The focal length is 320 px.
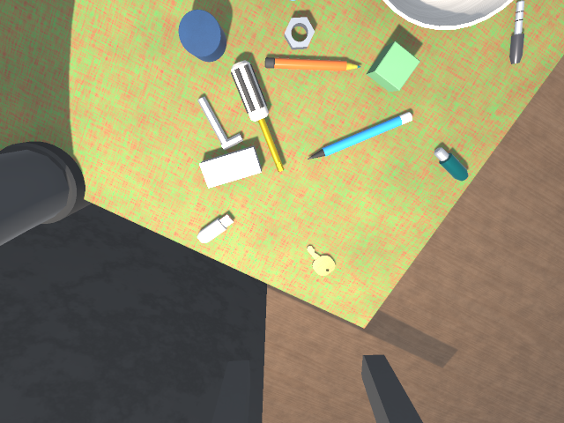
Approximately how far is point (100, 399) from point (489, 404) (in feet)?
6.178

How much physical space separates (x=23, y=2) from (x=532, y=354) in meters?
2.105

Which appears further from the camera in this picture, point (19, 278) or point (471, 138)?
point (19, 278)

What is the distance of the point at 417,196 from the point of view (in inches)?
14.98

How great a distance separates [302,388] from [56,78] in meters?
1.630

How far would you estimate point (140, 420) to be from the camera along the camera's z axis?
1.700ft

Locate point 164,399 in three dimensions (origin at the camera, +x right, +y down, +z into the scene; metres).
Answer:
(-0.208, 0.333, 0.569)

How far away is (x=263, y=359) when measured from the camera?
0.779 meters

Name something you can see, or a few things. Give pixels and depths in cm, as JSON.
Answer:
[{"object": "block", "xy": [231, 166], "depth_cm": 34.6}, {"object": "pen", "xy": [363, 135], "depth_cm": 34.7}, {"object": "USB stick", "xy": [214, 228], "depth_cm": 37.5}, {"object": "screwdriver", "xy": [254, 102], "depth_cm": 32.3}, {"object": "hex key", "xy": [218, 127], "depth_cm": 34.3}, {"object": "cylinder", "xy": [202, 35], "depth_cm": 29.0}]

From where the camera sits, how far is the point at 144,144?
354 millimetres

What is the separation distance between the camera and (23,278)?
25.38 inches

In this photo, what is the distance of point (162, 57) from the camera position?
12.91 inches

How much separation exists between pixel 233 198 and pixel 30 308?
0.503 metres

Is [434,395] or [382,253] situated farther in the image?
[434,395]

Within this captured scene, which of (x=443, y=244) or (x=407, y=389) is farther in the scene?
(x=407, y=389)

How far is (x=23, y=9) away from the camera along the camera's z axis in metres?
0.312

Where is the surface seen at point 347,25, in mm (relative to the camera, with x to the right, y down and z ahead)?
(66, -187, 323)

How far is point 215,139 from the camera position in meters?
0.354
